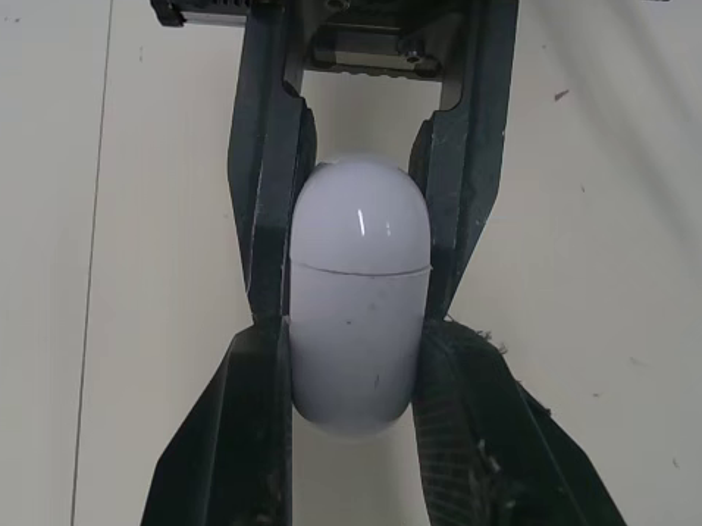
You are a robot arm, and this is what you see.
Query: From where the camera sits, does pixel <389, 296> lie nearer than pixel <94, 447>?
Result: yes
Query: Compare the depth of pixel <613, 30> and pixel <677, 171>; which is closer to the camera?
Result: Between pixel <613, 30> and pixel <677, 171>, the one that comes first in depth is pixel <677, 171>.
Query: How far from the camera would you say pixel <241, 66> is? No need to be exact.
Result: From the lens, pixel <241, 66> is about 113 mm away.
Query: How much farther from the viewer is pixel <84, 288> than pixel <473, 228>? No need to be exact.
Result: The range offset of pixel <84, 288> beyond pixel <473, 228> is 152 mm.
